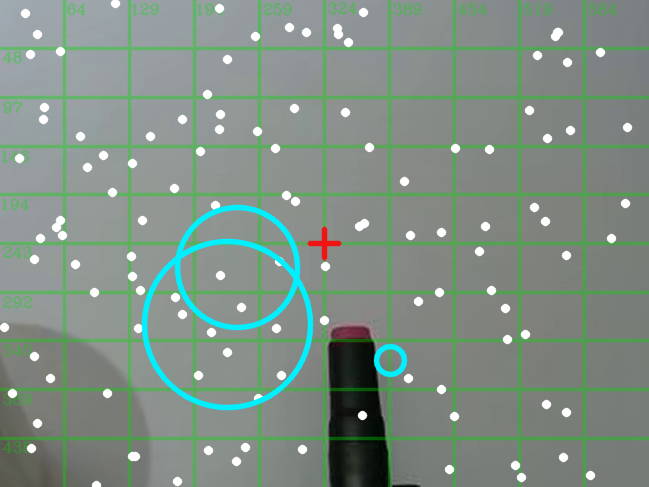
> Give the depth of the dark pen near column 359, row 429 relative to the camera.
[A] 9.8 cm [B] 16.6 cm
B
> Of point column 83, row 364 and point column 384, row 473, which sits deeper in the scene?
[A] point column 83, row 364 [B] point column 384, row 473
A
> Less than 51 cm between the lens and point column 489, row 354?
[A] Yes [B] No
A
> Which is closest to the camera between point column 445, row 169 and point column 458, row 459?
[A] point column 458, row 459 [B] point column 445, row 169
A
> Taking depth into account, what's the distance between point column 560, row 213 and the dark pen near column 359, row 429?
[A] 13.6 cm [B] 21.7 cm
A
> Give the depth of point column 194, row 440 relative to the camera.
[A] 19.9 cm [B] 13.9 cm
A
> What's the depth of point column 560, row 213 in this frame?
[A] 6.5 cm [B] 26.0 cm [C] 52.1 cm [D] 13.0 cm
B
